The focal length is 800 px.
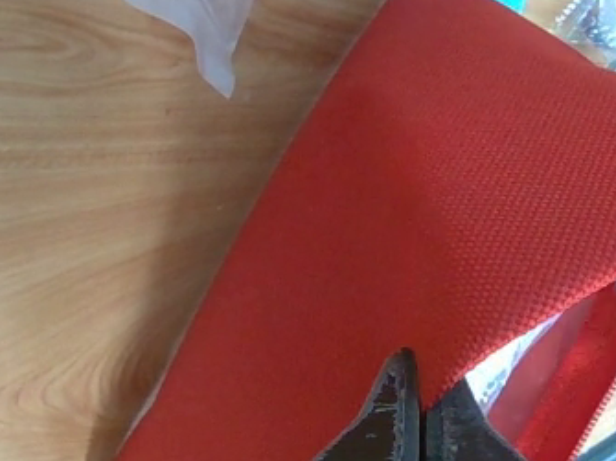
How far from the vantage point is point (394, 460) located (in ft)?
0.30

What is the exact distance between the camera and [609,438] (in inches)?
24.71

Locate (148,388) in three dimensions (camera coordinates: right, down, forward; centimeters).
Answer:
(-4.5, 4.6, 23.4)

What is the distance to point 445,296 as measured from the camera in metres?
0.14

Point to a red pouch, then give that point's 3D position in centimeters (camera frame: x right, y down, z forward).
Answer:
(464,197), at (2.9, -0.6, 14.5)

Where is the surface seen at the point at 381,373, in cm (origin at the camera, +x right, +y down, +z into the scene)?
(1.2, 2.4, 13.0)

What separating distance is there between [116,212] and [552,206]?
11.2cm

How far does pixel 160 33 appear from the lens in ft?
0.63

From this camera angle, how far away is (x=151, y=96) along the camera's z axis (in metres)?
0.20

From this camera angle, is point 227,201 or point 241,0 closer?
point 241,0

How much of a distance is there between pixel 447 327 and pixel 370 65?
0.09 metres

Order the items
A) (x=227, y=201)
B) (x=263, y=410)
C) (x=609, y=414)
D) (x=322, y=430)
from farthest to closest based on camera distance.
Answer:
(x=609, y=414), (x=227, y=201), (x=263, y=410), (x=322, y=430)

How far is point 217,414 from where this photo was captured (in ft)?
0.62

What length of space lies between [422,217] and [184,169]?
0.08 meters

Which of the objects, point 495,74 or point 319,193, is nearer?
point 495,74

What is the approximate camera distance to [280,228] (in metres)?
0.20

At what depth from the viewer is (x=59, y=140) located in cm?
18.6

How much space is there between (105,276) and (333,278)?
6.8 cm
